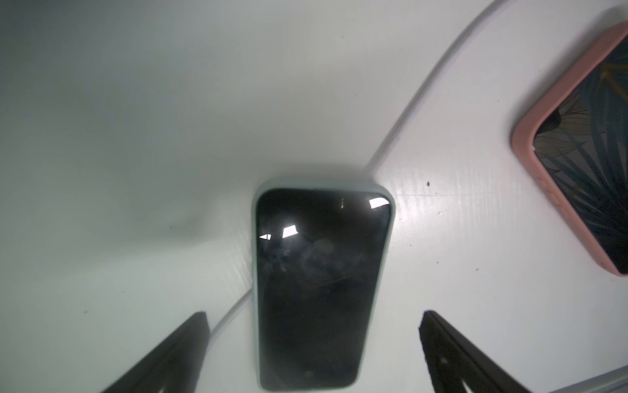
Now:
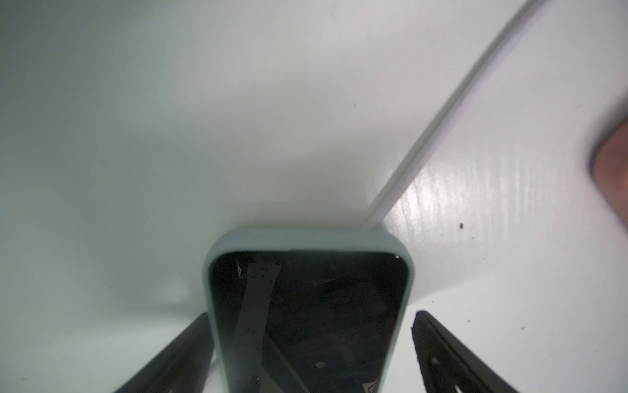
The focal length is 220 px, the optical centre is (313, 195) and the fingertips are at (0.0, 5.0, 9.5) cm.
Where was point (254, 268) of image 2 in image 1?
[284, 205]
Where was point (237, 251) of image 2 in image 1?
[278, 188]
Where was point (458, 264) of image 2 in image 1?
[428, 213]
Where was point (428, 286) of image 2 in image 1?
[406, 230]
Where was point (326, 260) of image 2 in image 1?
[338, 198]
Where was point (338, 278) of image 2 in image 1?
[343, 213]
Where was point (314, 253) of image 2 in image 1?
[328, 193]
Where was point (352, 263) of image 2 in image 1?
[355, 201]
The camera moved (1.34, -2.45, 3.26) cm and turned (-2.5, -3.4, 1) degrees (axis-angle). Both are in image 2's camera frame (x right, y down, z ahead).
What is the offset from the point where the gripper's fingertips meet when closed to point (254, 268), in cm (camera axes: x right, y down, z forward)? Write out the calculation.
In image 1: (284, 205)
Lens distortion: small
Corrected for the turn = (284, 205) rotated by (2.5, 3.4, -1) degrees = (297, 196)
Shift in y = 196 - 268 = -72 px
Pixels from centre = 196 - 195 = 1 px
Depth = (focal length * move down - pixels from centre * move ahead) / shift = (220 * (-2.45) - 1 * 3.26) / (-72) = (-539 - 3.26) / (-72) = -542.26 / (-72) = 7.5 cm
Right of the camera = (x - centre x) * depth / focal length = (254 - 313) * 7.5 / 220 = -2.0 cm
Down from the camera = (y - centre y) * depth / focal length = (268 - 195) * 7.5 / 220 = 2.5 cm
Offset = (right, down, depth) - fingertips = (-2.0, 2.5, 7.5) - (0.0, 5.0, 9.5) = (-2.0, -2.5, -2.0) cm
Between the fingers? no
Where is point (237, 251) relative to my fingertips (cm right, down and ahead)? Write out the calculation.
In image 1: (278, 188)
Lens distortion: small
Corrected for the turn = (278, 188) rotated by (2.5, 3.4, -1) degrees = (291, 179)
Shift in y = 179 - 251 = -72 px
Pixels from centre = 179 - 195 = -16 px
Depth = (focal length * move down - pixels from centre * move ahead) / shift = (220 * (-2.45) - (-16) * 3.26) / (-72) = (-539 - (-52.16)) / (-72) = -486.84 / (-72) = 6.8 cm
Right of the camera = (x - centre x) * depth / focal length = (237 - 313) * 6.8 / 220 = -2.3 cm
Down from the camera = (y - centre y) * depth / focal length = (251 - 195) * 6.8 / 220 = 1.7 cm
Offset = (right, down, depth) - fingertips = (-2.3, 1.7, 6.8) - (0.0, 5.0, 9.5) = (-2.3, -3.3, -2.7) cm
Between the fingers? no
